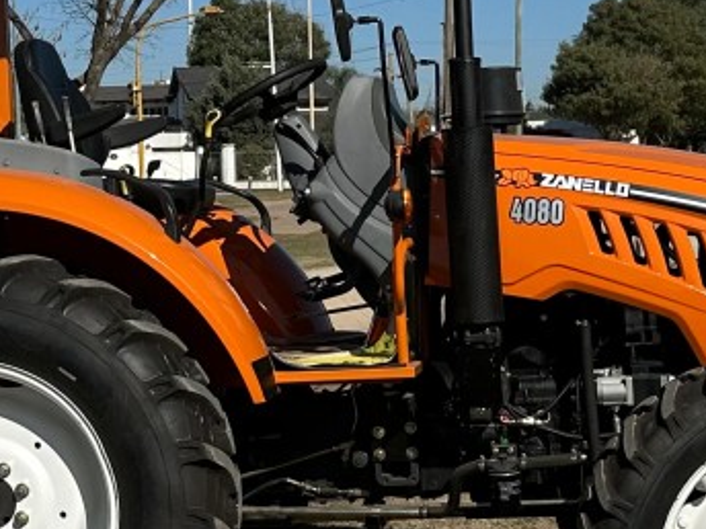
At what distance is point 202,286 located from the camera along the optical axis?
3.71 m

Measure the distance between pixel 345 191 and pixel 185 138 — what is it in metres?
0.87

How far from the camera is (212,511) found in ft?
11.6

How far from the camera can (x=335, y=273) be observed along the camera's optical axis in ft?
16.0

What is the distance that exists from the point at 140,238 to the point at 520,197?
3.33 ft

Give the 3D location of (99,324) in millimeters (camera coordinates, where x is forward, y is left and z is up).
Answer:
(3574, 633, -151)

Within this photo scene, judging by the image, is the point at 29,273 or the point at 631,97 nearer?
the point at 29,273

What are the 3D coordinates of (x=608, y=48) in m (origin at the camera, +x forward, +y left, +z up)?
(57.39, -10.32, 8.75)

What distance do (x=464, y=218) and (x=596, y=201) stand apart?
1.28ft

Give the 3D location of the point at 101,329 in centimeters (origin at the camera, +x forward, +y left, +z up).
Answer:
(357, 63, -16)

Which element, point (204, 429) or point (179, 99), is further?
point (179, 99)

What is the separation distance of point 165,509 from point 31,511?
16.3 inches

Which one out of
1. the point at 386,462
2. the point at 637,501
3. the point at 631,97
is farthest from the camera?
the point at 631,97

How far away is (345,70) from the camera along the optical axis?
4425 millimetres

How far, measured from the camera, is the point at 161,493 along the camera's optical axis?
3.51 metres

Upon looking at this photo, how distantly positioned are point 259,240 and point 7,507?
1.39 m

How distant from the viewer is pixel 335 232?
4.41 metres

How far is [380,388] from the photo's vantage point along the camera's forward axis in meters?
4.10

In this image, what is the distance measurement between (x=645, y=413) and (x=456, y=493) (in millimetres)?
649

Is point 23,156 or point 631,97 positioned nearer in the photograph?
point 23,156

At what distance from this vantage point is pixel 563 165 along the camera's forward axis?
385 centimetres

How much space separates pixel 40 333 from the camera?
3563mm

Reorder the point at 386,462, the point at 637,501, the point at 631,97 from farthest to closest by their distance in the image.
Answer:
the point at 631,97, the point at 386,462, the point at 637,501
